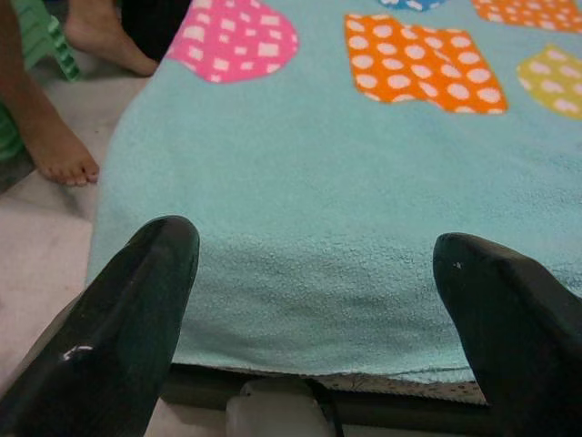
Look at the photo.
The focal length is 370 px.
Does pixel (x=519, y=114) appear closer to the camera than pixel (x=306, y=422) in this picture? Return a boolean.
false
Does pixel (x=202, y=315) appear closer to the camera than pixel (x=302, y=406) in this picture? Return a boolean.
true
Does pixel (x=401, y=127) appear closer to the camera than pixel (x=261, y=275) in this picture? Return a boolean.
false
